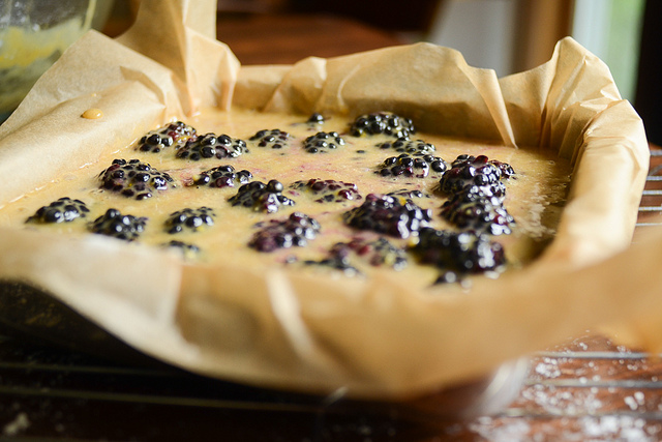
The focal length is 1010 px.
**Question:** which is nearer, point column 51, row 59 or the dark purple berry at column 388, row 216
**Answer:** The dark purple berry at column 388, row 216 is in front.

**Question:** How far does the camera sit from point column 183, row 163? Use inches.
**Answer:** That's 14.7 inches.

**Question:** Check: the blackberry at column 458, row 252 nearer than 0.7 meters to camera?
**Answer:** Yes.

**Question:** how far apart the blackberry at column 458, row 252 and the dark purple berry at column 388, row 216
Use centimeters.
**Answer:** Roughly 3.2 centimeters in a straight line.

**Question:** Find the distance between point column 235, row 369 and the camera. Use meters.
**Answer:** That's 0.248 meters.

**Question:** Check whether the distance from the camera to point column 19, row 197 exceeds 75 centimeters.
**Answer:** No.

